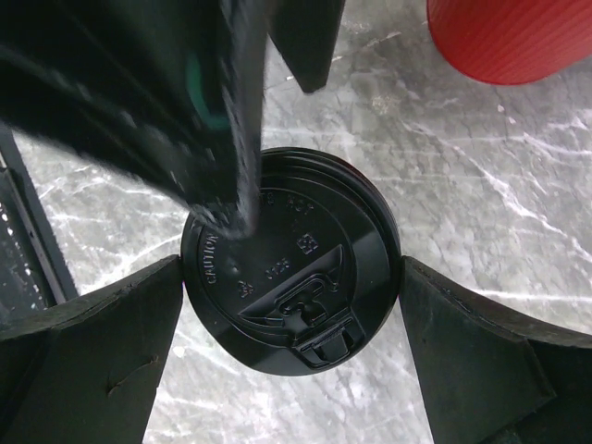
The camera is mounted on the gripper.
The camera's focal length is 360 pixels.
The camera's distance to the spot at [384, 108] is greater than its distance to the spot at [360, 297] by 5 inches.
